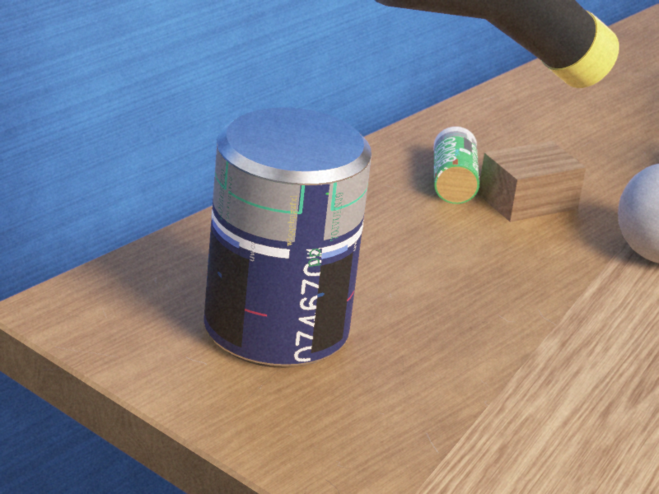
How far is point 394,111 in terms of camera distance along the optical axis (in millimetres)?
1333

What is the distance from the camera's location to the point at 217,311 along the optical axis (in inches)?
33.85

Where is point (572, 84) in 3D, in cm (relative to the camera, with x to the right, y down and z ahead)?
(10.6, -7.1, 76.7)

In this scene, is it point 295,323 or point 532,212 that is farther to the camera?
point 532,212

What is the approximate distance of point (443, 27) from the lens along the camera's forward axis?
4.392ft

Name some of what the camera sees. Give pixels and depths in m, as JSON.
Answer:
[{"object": "battery", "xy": [455, 165], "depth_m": 1.013}]

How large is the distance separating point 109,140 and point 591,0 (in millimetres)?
567

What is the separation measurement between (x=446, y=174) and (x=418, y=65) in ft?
1.08

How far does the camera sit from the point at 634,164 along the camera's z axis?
1.09 metres

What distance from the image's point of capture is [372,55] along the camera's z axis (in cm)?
127.9

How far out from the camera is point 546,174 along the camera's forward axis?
100.9 centimetres

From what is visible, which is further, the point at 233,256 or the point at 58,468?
the point at 58,468

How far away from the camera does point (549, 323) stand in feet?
3.03

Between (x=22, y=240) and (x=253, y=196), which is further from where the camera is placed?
(x=22, y=240)

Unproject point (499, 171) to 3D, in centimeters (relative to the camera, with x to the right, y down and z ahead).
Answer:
(9.8, -4.4, 101.4)

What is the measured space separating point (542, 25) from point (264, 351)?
0.735 feet

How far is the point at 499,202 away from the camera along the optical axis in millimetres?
1020

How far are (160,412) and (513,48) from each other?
0.70m
